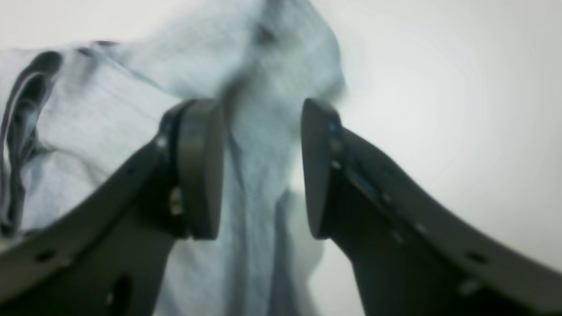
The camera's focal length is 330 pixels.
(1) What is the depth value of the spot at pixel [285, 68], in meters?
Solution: Looks like 0.20 meters.
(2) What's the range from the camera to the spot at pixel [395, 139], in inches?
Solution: About 7 inches from the camera.
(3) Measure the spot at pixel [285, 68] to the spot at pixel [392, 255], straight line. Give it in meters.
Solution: That's roughly 0.16 meters.
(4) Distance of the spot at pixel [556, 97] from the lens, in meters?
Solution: 0.15 meters.
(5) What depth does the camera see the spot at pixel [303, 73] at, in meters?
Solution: Approximately 0.20 meters.
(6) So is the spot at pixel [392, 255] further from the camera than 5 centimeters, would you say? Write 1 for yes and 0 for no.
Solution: 1
